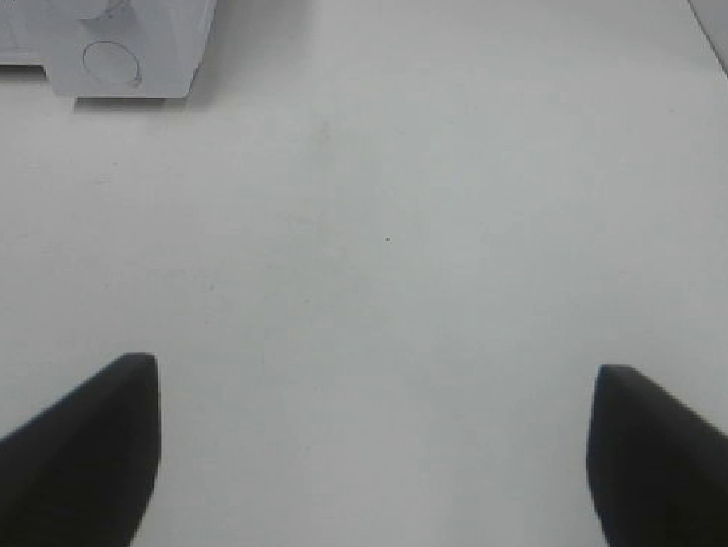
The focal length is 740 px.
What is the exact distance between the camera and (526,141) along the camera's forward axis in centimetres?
49.5

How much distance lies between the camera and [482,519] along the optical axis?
340 millimetres

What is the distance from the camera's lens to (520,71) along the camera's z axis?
54.0 centimetres

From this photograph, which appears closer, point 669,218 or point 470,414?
point 470,414

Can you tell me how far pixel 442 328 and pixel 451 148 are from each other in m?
0.14

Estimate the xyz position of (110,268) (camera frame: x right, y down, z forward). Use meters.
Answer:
(-0.146, -0.003, 0.431)

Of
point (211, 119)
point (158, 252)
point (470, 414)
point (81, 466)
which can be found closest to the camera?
point (81, 466)

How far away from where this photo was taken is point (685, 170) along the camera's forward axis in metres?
0.48

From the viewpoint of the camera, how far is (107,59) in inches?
18.74

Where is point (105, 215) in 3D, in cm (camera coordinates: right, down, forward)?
(-15.8, -3.6, 45.6)

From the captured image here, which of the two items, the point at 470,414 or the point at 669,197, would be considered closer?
the point at 470,414

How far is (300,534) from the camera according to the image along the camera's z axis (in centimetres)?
33.8

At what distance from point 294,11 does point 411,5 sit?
0.10 metres

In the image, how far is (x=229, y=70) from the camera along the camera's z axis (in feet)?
1.78

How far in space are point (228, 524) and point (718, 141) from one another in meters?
0.39

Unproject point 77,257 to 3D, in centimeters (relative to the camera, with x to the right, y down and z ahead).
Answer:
(-16.6, -0.9, 43.6)

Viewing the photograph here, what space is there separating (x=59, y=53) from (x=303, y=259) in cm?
21.1

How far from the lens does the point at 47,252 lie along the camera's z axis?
0.44 m

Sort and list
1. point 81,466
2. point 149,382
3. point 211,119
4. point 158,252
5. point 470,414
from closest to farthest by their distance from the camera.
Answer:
1. point 81,466
2. point 149,382
3. point 470,414
4. point 158,252
5. point 211,119

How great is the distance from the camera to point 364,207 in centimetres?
45.8

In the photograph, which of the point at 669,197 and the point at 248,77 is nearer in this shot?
the point at 669,197

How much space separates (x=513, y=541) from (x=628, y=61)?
1.233 ft

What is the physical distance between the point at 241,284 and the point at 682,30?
1.336 feet
